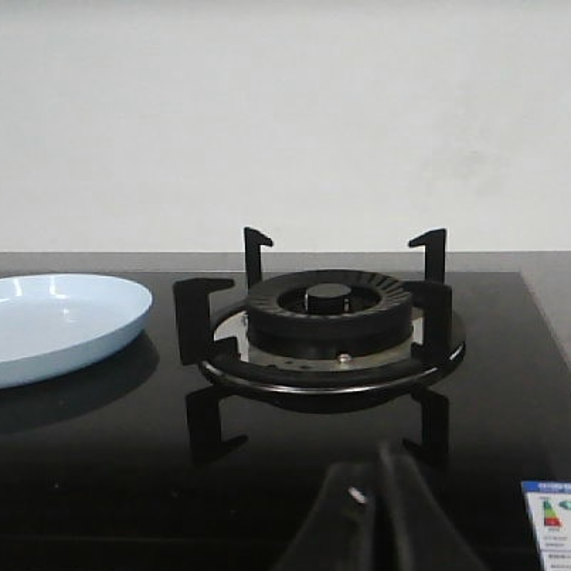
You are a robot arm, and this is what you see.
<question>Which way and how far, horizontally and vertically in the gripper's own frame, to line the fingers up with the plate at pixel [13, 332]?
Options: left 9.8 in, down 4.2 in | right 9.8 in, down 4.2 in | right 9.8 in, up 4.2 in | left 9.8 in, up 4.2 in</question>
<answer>left 9.8 in, down 4.2 in</answer>
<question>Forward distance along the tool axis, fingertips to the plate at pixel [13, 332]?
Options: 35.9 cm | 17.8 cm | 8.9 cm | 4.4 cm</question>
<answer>35.9 cm</answer>
